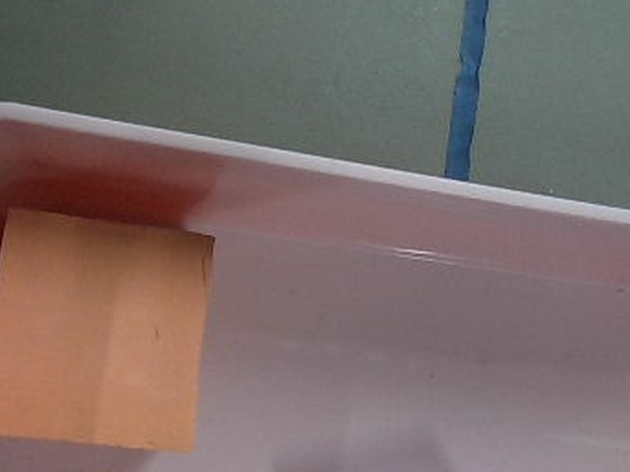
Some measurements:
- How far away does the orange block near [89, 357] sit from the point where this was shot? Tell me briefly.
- Close to 240mm.
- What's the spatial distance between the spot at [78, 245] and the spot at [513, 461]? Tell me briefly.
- ~187mm
